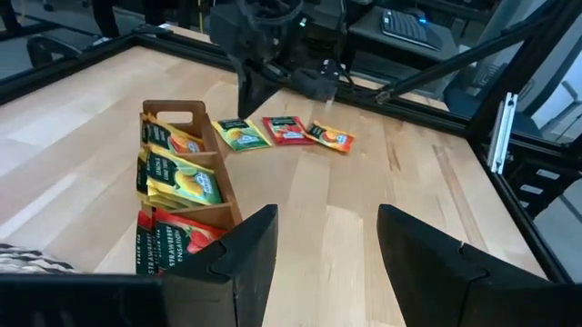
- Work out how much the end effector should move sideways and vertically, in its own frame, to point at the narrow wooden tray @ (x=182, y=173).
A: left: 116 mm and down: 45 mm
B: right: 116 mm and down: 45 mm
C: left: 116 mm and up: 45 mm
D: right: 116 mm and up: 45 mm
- A
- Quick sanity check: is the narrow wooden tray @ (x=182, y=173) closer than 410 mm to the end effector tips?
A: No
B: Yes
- B
